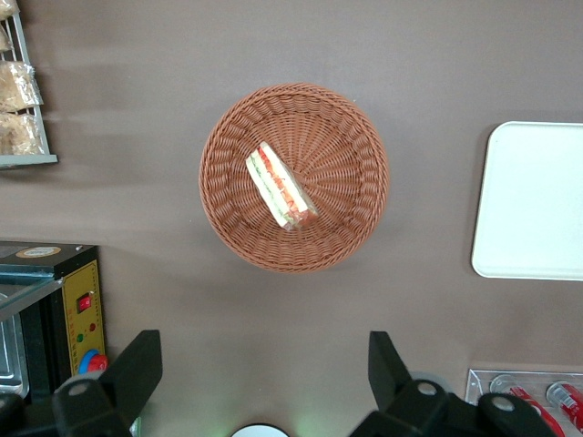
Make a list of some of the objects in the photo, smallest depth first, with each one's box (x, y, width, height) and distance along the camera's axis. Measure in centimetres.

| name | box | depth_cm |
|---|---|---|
| wrapped sandwich | [246, 142, 72, 88] | 48.5 |
| black yellow toaster oven | [0, 241, 107, 162] | 53.2 |
| gray metal rack | [0, 14, 57, 155] | 55.7 |
| packaged bread | [0, 113, 44, 42] | 55.9 |
| brown wicker basket | [199, 83, 190, 190] | 57.0 |
| white tray | [472, 122, 111, 158] | 60.3 |
| white tray | [465, 369, 118, 68] | 66.5 |

